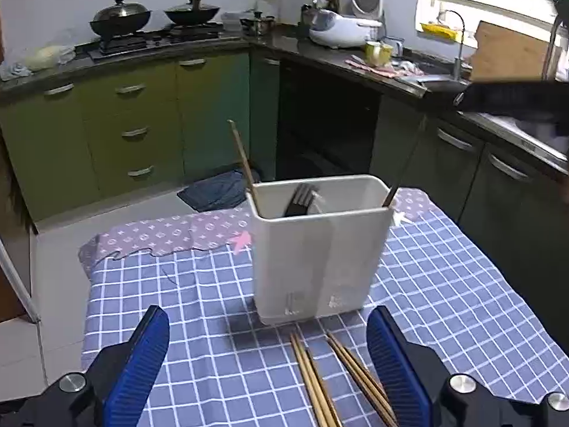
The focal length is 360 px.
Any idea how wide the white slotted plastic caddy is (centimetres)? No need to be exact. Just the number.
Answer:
14
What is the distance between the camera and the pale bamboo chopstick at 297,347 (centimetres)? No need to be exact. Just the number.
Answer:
39
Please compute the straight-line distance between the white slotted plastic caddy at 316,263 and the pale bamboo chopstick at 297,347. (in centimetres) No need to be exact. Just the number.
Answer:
11
